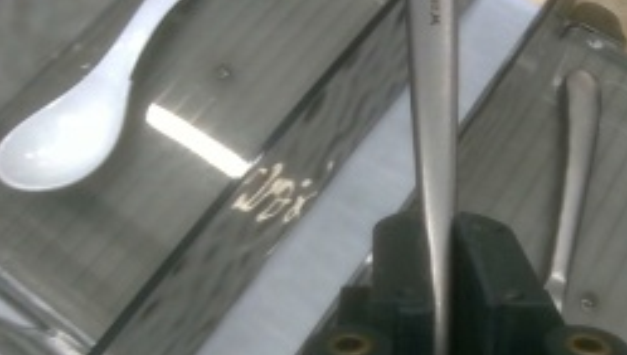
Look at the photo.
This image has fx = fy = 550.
Operator: How far is point (285,76) to the metal utensil at (431,107), in cm?
Robot: Roughly 18.8 centimeters.
Operator: What distance is the metal utensil at (431,107) from the camera at, in cm?
Robot: Close to 9.1 centimeters.
Operator: depth of point (517,33)
(in cm)
Robot: Approximately 27.4 centimeters.
Operator: Depth-wise, which is further back, point (180,18) or point (424,89)?
Robot: The more distant is point (180,18).
